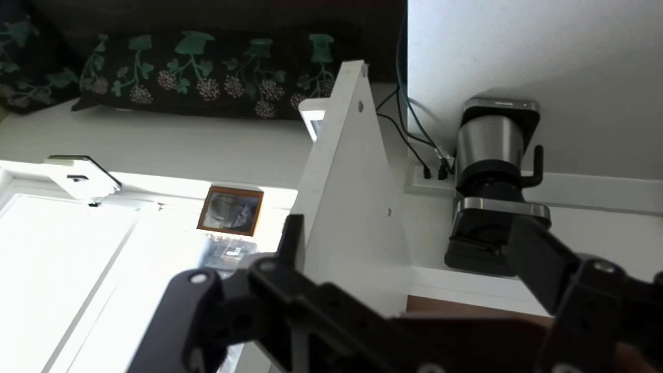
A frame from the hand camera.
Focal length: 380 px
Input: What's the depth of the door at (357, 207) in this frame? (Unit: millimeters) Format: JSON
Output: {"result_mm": 316}
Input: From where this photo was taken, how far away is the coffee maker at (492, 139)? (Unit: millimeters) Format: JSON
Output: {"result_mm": 870}
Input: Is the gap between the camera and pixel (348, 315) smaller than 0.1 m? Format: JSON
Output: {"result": true}
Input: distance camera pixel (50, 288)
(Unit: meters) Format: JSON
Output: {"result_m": 1.175}
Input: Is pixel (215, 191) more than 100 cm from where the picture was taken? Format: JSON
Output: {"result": true}
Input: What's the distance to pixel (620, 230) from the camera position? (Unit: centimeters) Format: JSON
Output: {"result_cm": 95.7}
